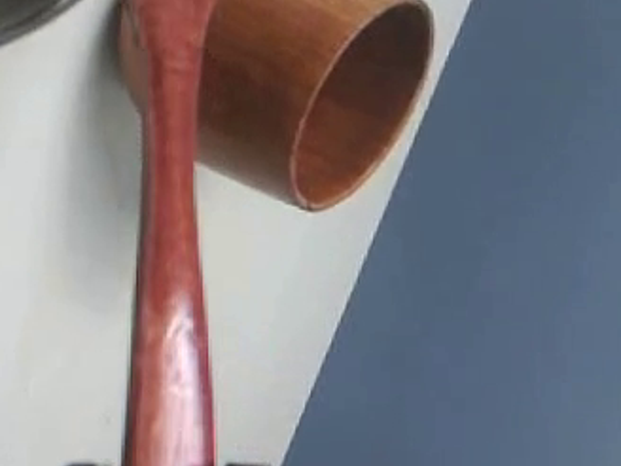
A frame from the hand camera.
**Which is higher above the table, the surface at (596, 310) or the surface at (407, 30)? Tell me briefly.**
It's the surface at (596, 310).

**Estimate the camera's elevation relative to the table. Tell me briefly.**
It's 187 millimetres up.

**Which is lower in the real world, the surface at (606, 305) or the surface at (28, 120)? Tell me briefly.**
It's the surface at (28, 120).

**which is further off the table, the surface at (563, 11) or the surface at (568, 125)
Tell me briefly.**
It's the surface at (568, 125).

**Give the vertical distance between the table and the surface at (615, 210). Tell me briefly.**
Its height is 107 millimetres.

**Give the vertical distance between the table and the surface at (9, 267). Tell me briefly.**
Its height is 0 millimetres.

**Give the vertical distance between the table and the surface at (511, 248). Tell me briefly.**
It's 68 millimetres up.

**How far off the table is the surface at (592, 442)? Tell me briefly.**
It's 157 millimetres up.

